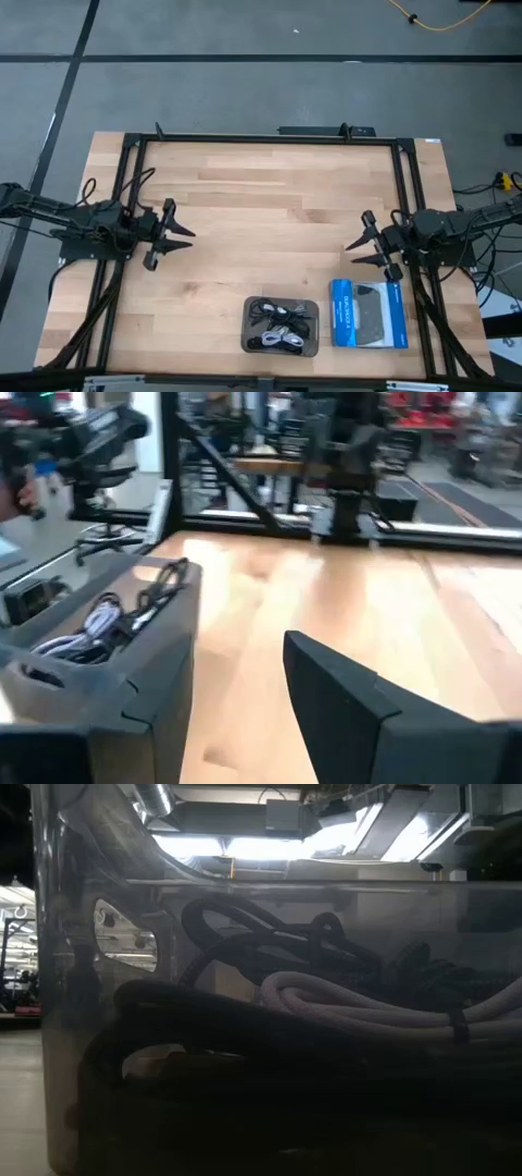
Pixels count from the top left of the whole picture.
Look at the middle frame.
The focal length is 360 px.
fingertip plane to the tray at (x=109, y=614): 25 centimetres.
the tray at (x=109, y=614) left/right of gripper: Left.
